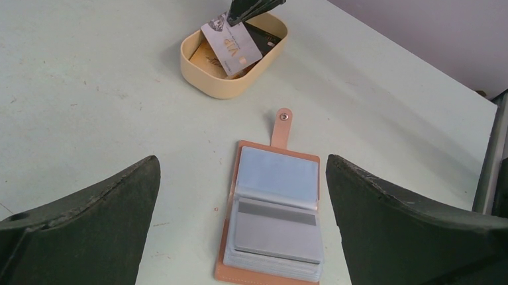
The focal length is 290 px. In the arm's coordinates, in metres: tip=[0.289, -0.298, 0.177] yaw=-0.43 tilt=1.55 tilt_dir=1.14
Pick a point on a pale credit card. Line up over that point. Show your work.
Pale credit card: at (229, 40)
Where the gripper would land: (208, 248)
Error right in the picture: about 0.001 m
Error up in the picture: about 0.262 m
Picture right, in the arm's axes = (cos(yaw), sin(yaw)) = (cos(-0.43), sin(-0.43)) = (0.909, -0.417)
Picture up, in the arm's axes = (-sin(yaw), cos(yaw)) = (0.417, 0.909)
Move = error right * picture right + error up * picture up = 0.001 * (0.909, -0.417) + 0.262 * (0.417, 0.909) = (0.110, 0.238) m
Goal = tip + move = (0.289, -0.298) + (0.110, 0.238) = (0.399, -0.060) m
Length of the move = sqrt(0.110^2 + 0.238^2) = 0.262 m
Lined up before the move (within 0.02 m)? 0.262 >= 0.02, so no
